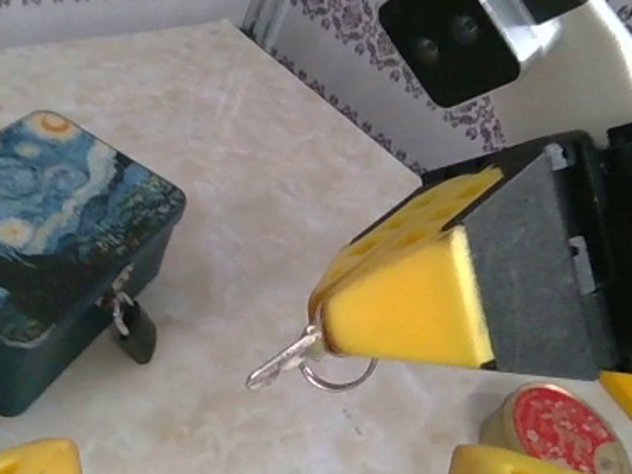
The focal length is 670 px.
I'm checking: point x=209, y=56 further than 1900 millimetres from the camera? No
Let me check the distance from the padlock at x=133, y=328 to point x=484, y=166. Reply in plain English. Measured point to point, the padlock at x=133, y=328 and point x=484, y=166 are 285 millimetres apart.
Where along the depth axis is point x=582, y=371, counting from the camera? Reply in plain English. The camera sees point x=582, y=371 at a depth of 171 millimetres.
